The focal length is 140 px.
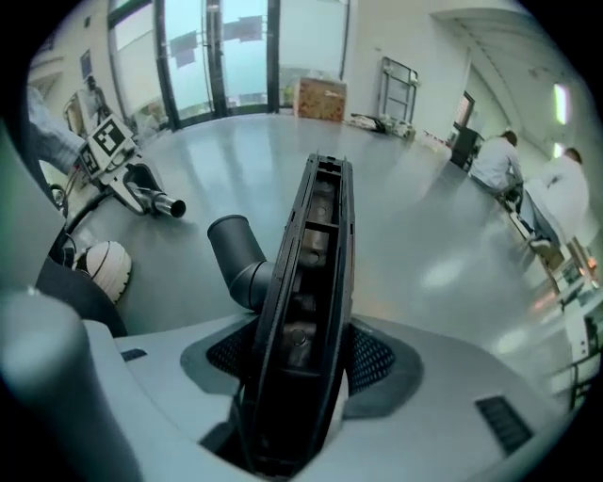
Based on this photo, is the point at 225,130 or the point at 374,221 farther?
the point at 225,130

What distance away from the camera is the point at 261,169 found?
348 millimetres

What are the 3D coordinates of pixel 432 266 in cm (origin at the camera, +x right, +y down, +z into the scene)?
(23.1, 4.3, 19.5)

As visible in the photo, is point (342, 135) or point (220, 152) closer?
point (220, 152)

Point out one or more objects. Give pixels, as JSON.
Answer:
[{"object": "nozzle", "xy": [309, 281]}]

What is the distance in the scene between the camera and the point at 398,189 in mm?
336

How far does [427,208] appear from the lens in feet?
0.979

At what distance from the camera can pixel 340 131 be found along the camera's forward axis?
2.875 feet

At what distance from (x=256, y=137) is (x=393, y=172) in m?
0.634

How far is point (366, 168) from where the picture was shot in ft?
1.320

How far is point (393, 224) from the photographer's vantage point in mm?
248

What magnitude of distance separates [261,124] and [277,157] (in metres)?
0.855

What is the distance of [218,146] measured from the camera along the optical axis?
52.2 cm

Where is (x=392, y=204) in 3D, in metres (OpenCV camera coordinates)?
(0.208, -0.086, 0.286)

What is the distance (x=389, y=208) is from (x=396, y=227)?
0.056 metres

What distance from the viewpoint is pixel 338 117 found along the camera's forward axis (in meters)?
1.479

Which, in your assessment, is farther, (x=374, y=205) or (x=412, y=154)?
(x=412, y=154)

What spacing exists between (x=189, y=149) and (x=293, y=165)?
628 mm
